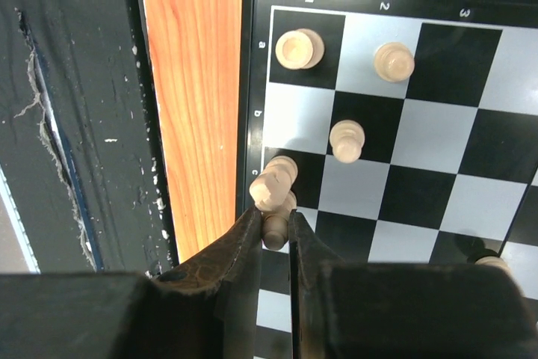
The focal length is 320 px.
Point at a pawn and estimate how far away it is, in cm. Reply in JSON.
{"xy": [299, 45], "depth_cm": 11.6}
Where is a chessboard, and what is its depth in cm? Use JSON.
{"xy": [477, 175], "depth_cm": 15.1}
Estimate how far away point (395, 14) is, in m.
0.133
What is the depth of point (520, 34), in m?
0.127
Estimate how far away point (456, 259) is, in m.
0.169
